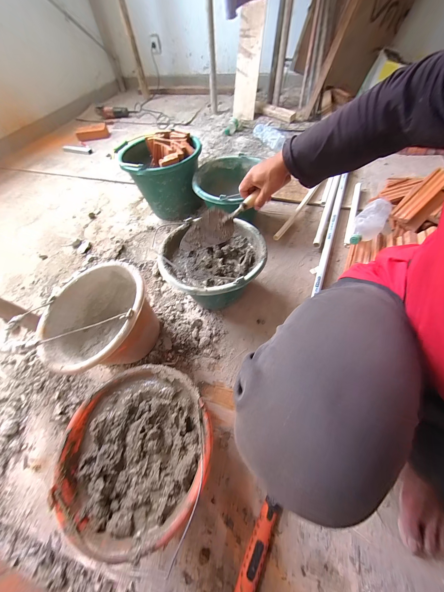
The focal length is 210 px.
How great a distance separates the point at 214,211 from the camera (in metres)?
0.543

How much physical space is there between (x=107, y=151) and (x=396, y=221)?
1.578m

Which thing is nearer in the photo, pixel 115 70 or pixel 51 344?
pixel 51 344

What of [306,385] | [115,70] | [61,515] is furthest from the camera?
[115,70]

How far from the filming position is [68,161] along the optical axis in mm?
1258

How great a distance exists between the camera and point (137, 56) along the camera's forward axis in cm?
163.6

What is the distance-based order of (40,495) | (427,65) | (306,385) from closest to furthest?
(306,385)
(427,65)
(40,495)

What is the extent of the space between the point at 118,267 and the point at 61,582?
0.595 metres

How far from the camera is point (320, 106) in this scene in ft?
4.568

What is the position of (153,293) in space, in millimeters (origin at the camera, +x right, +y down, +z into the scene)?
(-225, -9, 673)

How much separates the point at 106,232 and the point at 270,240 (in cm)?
67.8

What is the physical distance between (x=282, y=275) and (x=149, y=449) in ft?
1.887

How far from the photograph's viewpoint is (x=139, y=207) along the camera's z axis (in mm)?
951

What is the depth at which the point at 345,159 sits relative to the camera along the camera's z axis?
0.365 metres

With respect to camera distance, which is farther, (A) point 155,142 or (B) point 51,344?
(A) point 155,142

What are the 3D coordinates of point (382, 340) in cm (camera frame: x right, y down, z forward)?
(14.5, 4.0, 18.6)

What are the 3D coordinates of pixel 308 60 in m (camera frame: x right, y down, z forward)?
(0.519, -1.415, 1.234)

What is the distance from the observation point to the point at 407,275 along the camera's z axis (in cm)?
30.2

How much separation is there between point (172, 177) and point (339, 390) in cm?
77.1

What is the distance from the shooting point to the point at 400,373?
0.555 feet

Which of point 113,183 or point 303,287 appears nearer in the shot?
point 303,287

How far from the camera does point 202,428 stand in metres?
0.336

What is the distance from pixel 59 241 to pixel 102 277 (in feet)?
1.711
